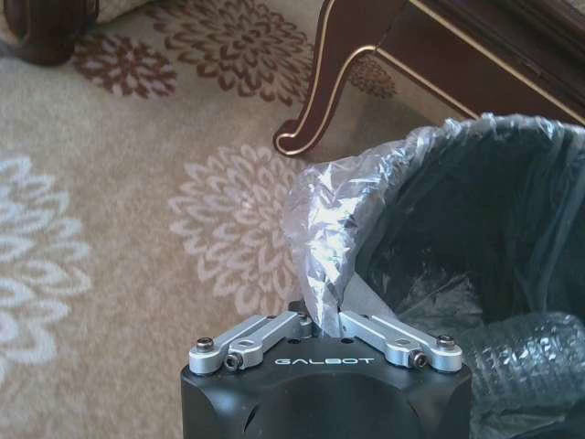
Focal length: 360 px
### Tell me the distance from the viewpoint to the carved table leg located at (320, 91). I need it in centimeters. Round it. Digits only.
73

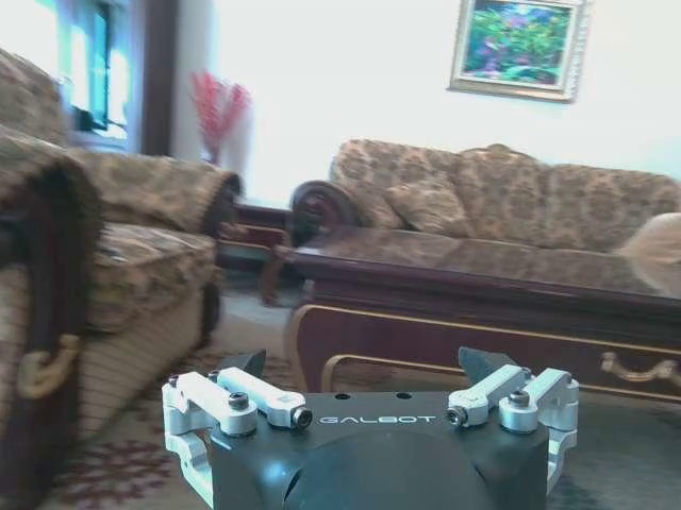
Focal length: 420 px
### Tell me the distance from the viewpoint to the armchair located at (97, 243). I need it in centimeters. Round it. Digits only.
79

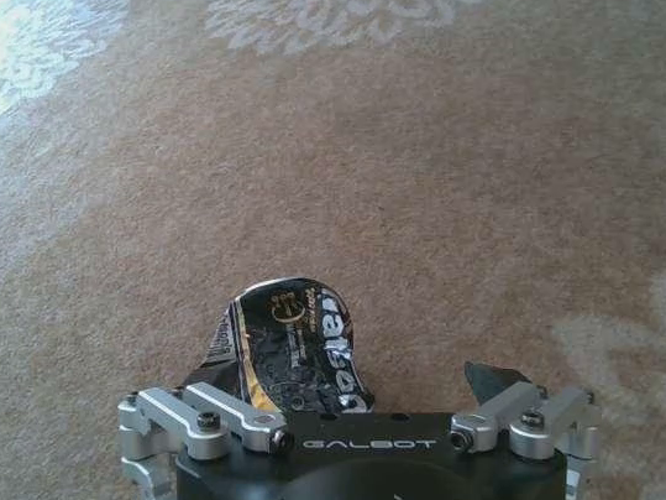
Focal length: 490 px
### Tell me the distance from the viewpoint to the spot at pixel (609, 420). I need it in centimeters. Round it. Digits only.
22

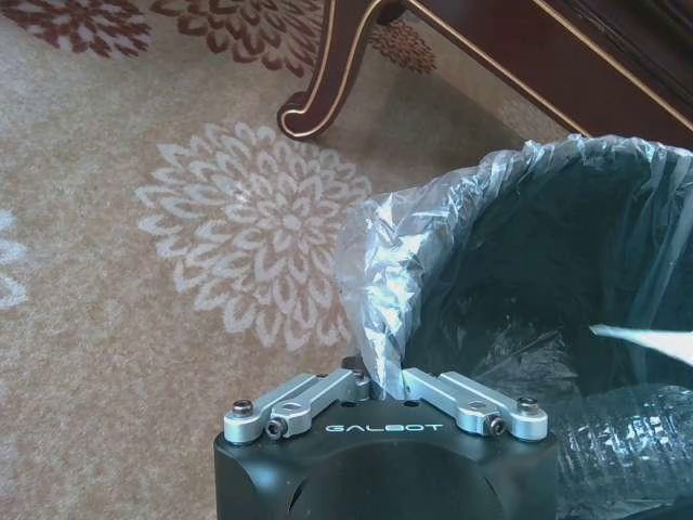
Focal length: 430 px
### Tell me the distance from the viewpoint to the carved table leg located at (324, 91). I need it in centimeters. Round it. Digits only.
73

